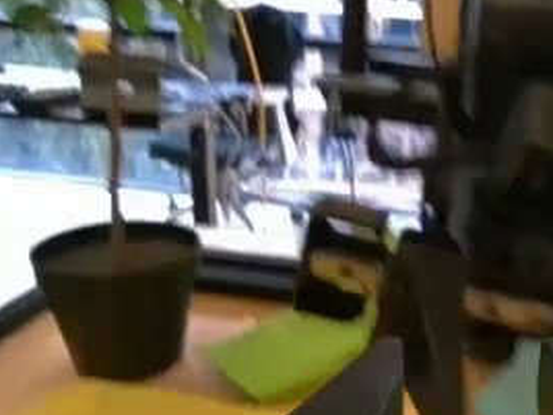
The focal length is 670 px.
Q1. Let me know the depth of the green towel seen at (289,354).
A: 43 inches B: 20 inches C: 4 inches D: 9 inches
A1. B

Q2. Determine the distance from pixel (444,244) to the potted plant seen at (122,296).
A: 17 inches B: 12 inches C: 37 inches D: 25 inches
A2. B

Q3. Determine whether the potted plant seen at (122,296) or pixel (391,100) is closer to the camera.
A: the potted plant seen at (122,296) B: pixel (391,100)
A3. A

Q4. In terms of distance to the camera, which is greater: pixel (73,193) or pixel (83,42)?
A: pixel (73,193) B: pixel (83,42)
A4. A

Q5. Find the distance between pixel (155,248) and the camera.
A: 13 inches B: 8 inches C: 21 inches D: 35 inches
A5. C

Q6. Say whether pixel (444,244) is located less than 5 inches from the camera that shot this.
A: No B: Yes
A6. A

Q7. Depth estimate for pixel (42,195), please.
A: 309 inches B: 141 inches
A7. B

